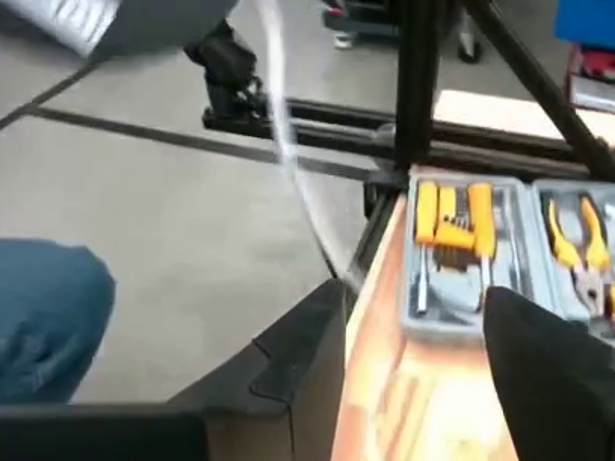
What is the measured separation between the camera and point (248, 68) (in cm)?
58.7

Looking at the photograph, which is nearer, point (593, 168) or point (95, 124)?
point (593, 168)

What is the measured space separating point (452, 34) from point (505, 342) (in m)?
2.512

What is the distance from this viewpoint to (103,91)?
7.585 ft

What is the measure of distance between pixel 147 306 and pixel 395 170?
3.453 feet

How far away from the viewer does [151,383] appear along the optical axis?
1.248m

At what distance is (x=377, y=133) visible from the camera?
22.48 inches

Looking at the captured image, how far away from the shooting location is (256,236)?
5.125 feet

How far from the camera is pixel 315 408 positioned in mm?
73

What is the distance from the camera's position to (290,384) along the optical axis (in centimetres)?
6.4

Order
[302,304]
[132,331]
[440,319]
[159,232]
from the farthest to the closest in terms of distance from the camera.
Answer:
[159,232]
[132,331]
[440,319]
[302,304]

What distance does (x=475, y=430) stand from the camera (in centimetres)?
34.3

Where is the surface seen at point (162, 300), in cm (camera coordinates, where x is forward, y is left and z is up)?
(142.4, 39.5, -19.3)

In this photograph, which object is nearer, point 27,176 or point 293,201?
point 293,201

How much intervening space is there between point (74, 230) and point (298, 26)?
1629 millimetres

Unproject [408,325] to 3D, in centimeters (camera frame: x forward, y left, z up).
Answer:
(38.6, -8.2, -7.6)

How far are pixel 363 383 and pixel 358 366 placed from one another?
15 mm
